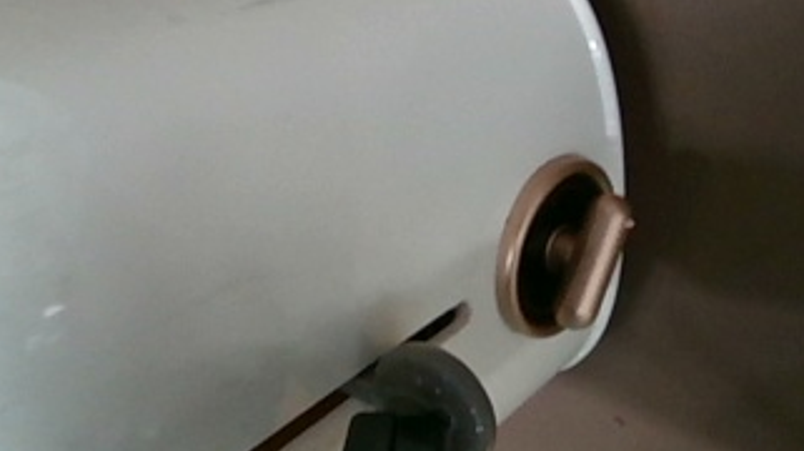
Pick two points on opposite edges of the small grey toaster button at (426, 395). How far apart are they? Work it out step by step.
True size: about 2.3 cm
Endpoints: (382, 359), (492, 449)
Apparent size = sqrt((492 - 382)^2 + (449 - 359)^2) = 142 px
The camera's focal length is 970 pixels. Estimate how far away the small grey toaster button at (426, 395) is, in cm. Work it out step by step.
Depth = focal length * true size / apparent size = 970 * 2.3 / 142 = 15.7 cm
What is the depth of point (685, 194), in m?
0.23
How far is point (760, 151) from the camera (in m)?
0.22
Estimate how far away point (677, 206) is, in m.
0.24
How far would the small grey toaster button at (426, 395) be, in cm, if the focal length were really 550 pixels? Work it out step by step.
Depth = focal length * true size / apparent size = 550 * 2.3 / 142 = 8.9 cm
